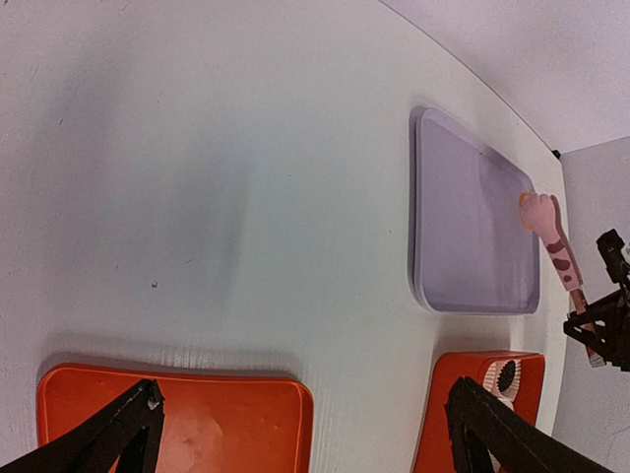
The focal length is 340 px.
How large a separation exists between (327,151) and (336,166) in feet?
0.047

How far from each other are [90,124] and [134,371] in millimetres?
160

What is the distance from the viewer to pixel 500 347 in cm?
37.8

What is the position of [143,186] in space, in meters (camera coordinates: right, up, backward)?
(-0.103, 0.028, -0.196)

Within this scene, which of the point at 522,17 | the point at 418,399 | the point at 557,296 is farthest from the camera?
the point at 557,296

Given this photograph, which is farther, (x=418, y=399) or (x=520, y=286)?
(x=520, y=286)

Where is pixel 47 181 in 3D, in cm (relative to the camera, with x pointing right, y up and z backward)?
(-16.0, 3.0, -16.4)

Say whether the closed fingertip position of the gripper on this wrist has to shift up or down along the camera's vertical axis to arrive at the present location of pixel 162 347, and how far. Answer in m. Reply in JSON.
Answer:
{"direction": "down", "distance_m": 0.020}

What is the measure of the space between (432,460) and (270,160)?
1.061ft

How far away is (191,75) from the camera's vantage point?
0.220 m

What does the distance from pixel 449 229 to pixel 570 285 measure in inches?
6.77

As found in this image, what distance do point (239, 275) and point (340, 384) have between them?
0.396 ft

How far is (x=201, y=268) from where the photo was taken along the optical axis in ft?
0.684

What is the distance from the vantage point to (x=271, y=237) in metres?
0.236

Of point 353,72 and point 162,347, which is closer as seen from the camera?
point 162,347

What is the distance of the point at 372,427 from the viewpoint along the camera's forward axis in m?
0.259

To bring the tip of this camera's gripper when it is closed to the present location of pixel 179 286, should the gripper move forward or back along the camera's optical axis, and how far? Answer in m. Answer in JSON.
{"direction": "forward", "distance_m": 0.107}

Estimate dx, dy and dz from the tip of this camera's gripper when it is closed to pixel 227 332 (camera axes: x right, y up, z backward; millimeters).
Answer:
(-51, -14, -118)

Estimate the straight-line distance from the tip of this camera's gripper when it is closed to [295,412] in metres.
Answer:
0.155

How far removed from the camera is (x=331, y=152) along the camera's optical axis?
0.273 m

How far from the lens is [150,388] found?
0.283 ft

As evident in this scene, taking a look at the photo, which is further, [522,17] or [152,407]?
[522,17]

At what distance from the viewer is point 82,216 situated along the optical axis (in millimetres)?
174

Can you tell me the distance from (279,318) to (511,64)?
1.691ft

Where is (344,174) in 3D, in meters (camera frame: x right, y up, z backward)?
(0.032, 0.047, -0.276)

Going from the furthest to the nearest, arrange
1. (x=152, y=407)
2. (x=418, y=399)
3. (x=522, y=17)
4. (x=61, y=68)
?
(x=522, y=17) > (x=418, y=399) > (x=61, y=68) > (x=152, y=407)

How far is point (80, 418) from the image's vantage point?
151 mm
